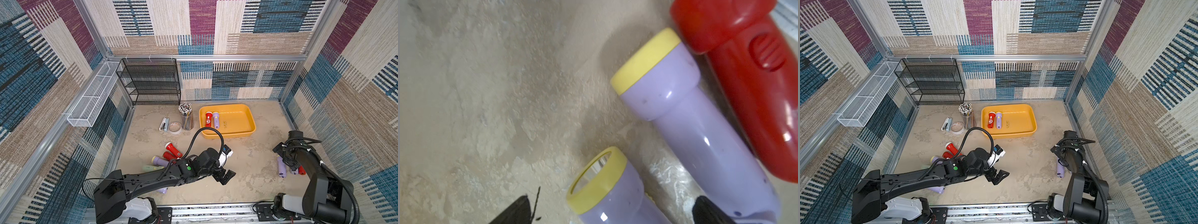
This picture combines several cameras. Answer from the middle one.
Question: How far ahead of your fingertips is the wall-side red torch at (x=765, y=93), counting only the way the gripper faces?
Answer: Approximately 2.1 cm.

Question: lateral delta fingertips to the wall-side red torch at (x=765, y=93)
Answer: Right by 7.9 cm.

